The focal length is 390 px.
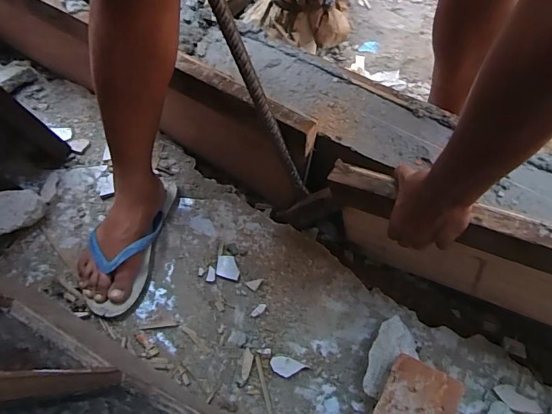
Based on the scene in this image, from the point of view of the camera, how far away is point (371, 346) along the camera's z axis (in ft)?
1.88

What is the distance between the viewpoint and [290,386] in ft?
1.92

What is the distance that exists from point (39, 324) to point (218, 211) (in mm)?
339

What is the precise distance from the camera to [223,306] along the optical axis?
0.64 meters

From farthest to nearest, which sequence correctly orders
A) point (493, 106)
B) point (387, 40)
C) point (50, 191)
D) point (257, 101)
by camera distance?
point (387, 40) > point (50, 191) > point (257, 101) > point (493, 106)

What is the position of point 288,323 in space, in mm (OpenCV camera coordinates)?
(21, 190, 634)

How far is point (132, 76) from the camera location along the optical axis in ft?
1.71

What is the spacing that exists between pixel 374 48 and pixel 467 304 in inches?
25.85

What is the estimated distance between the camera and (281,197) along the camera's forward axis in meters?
0.74

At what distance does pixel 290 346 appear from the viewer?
0.62 m

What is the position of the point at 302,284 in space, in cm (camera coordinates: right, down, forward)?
(4.5, 13.2, 66.6)

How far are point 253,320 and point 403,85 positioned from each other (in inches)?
24.87

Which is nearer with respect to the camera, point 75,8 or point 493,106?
point 493,106

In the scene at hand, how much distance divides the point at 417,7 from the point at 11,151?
103.2 cm

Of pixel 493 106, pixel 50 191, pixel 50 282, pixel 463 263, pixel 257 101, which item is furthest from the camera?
pixel 50 191

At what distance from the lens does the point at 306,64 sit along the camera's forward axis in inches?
26.27

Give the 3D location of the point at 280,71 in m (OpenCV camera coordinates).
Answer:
(0.008, -0.230, 0.667)

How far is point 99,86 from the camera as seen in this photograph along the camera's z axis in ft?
1.73

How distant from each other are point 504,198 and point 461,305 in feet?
0.84

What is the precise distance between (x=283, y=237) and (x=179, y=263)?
0.19 m

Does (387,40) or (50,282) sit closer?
(50,282)

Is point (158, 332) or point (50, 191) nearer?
point (158, 332)

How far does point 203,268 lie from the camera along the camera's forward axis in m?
0.67
